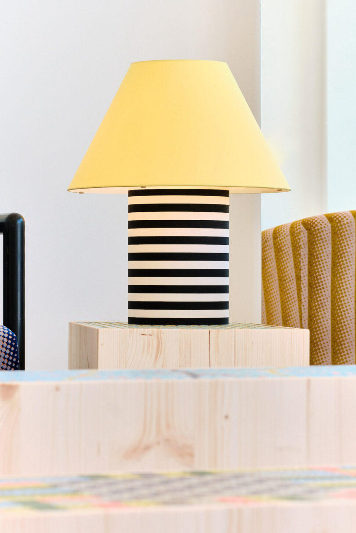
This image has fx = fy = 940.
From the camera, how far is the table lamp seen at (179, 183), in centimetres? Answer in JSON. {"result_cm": 164.8}
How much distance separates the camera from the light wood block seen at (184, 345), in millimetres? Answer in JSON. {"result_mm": 1689}
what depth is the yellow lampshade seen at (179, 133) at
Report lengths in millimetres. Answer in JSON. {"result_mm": 1710}
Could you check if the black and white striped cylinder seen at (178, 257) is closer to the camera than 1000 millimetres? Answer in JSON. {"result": false}
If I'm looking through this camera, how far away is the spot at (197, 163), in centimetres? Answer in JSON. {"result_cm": 168.0}
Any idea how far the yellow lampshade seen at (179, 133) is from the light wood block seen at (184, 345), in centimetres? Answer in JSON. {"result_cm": 38.6}
